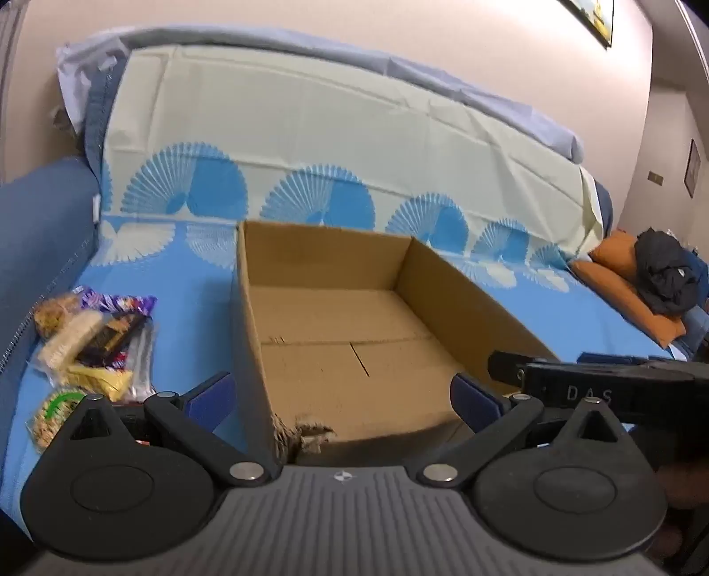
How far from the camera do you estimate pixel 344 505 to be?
5.1cm

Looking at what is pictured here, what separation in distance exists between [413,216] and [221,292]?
0.522 m

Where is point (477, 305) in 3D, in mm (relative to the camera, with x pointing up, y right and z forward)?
(-12, 168, 396)

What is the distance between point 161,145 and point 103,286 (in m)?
0.318

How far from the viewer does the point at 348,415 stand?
317mm

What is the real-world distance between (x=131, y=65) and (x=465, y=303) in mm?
789

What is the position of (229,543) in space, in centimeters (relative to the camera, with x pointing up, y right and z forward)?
(-4.0, -1.9, 3.9)

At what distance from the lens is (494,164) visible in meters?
0.843

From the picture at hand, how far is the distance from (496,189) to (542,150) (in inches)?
11.70

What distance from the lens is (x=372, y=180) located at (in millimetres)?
741

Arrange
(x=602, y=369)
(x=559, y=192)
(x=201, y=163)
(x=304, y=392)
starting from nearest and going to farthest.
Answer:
(x=602, y=369) < (x=304, y=392) < (x=201, y=163) < (x=559, y=192)

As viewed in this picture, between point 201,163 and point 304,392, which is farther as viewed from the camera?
point 201,163

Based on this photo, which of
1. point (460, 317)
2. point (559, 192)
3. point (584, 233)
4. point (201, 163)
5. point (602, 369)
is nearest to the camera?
point (602, 369)

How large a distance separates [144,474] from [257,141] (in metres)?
0.688

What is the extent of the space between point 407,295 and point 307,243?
0.604 ft

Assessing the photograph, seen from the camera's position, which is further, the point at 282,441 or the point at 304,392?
the point at 304,392

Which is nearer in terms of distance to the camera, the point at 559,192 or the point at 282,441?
the point at 282,441

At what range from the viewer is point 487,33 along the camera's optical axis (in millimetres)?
767

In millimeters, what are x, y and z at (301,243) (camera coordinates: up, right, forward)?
(77, -63, 469)

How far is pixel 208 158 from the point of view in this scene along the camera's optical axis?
23.35 inches

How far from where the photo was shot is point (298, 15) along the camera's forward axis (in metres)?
0.614

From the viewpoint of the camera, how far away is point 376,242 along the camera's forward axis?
1.659ft

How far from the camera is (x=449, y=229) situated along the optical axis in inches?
33.99
